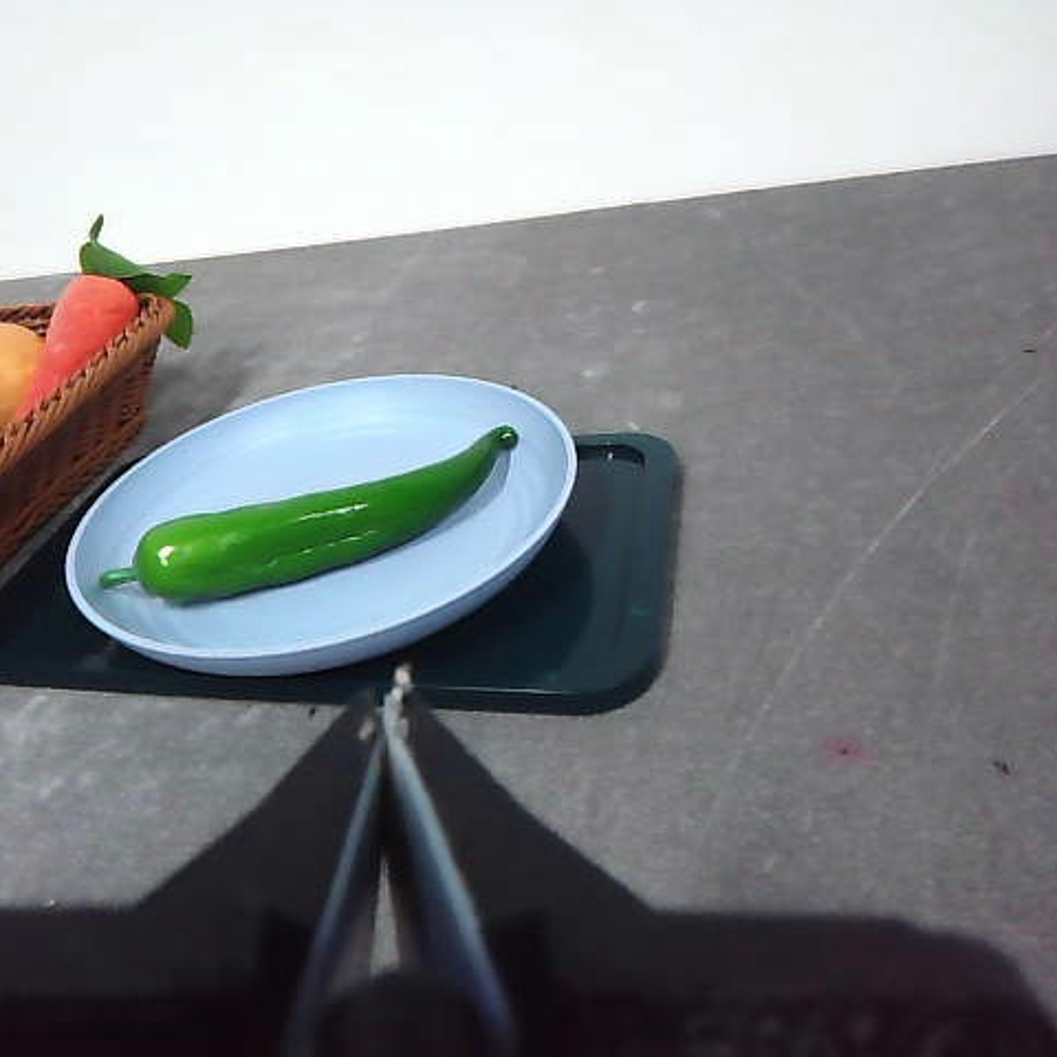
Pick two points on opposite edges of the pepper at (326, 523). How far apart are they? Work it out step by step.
Actual span ~ 15.1 cm
Edges: (103, 587), (485, 478)
Span in the image = sqrt((485 - 103)**2 + (587 - 478)**2) = 397 px
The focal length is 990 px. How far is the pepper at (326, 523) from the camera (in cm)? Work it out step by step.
Distance = focal length * actual span / span in the image = 990 * 15.1 / 397 = 37.7 cm
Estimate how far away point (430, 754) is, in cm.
10.8
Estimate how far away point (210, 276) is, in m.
0.767
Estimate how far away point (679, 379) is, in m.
0.468
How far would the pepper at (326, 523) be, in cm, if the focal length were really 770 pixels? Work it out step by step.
Distance = focal length * actual span / span in the image = 770 * 15.1 / 397 = 29.3 cm
